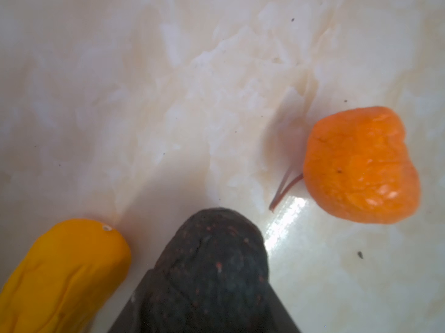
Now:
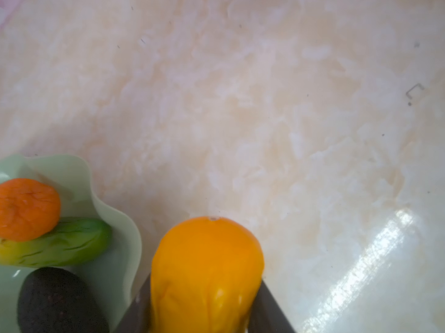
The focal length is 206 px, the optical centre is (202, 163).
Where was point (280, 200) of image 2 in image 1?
[152, 136]
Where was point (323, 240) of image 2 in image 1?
[215, 186]
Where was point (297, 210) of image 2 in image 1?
[178, 146]
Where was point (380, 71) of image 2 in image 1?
out of view
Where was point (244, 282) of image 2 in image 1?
moved
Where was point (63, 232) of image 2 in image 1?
out of view
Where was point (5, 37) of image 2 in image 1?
out of view
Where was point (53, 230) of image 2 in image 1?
out of view
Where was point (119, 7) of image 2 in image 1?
out of view
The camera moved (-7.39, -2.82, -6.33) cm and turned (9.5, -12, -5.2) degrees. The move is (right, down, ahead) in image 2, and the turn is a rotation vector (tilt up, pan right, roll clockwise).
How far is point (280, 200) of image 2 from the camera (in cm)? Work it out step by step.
Same point in image 1: (152, 136)
Lens distortion: small
Without the rotation = (152, 136) rotated by (-9.5, 12, 5.2) degrees = (197, 168)
Parallax in x = 197 - 280 = -83 px
Pixels from centre = 197 - 202 = -5 px
Depth = (focal length × move right - pixels from centre × move ahead) / parallax = (206 × (-7.39) - (-5) × (-6.33)) / (-83) = (-1522.34 - 31.65) / (-83) = -1553.99 / (-83) = 18.7 cm
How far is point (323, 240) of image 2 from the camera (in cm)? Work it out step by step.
Same point in image 1: (215, 186)
Lens distortion: small, but non-square pixels can throw off triangulation
Depth by eye ≈ 17.5 cm
